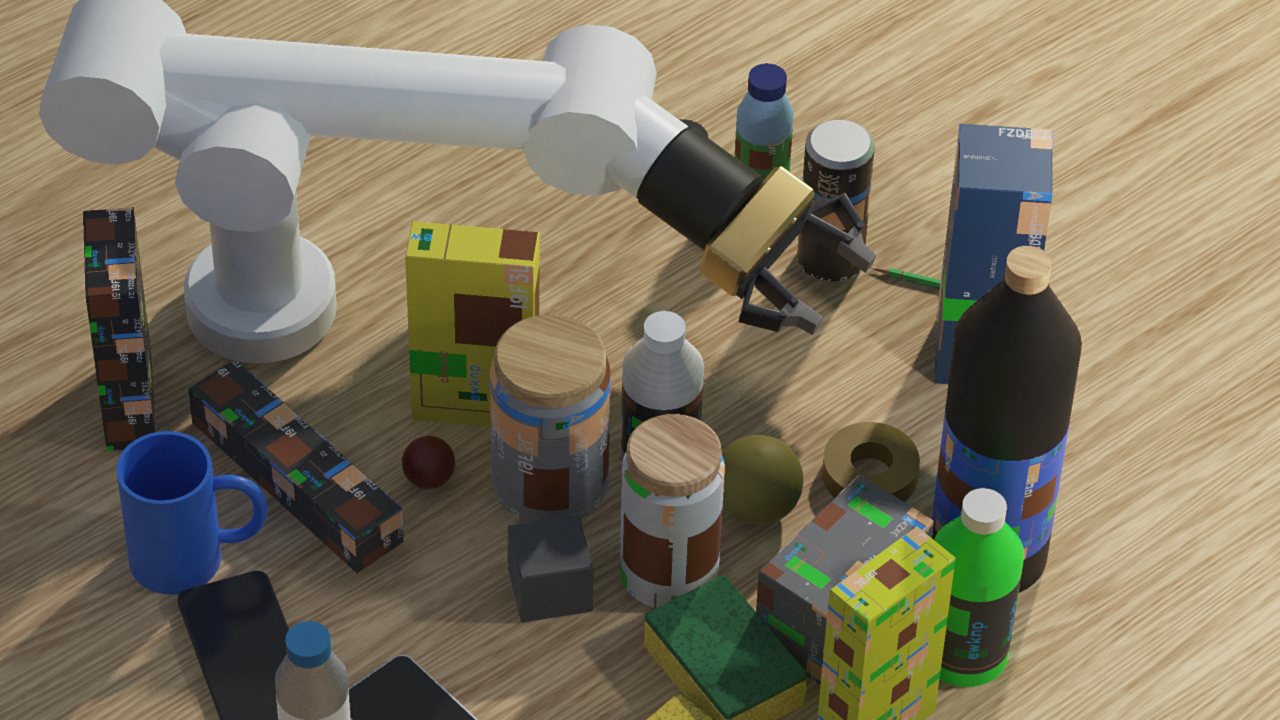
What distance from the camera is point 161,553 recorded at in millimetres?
2632

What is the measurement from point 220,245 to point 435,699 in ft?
1.322

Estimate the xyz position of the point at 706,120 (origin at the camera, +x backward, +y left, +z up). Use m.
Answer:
(-3.003, -0.054, 0.196)

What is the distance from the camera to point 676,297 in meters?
2.871

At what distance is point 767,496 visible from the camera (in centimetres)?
267.5

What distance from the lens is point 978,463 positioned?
8.446ft

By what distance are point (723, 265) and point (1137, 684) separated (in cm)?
43.4

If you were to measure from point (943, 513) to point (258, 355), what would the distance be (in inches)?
21.50

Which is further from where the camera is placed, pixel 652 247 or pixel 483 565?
pixel 652 247

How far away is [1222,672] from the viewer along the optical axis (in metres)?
2.638

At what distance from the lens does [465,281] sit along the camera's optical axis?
266.0cm

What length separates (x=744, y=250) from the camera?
8.965 ft

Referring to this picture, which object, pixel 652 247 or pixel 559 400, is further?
pixel 652 247

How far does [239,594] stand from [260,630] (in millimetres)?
37

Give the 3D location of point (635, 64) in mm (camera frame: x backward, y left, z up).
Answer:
(-2784, 3, 224)

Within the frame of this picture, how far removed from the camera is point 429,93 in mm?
2721

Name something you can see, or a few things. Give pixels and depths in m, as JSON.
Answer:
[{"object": "sponge", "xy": [724, 655], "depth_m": 2.594}]
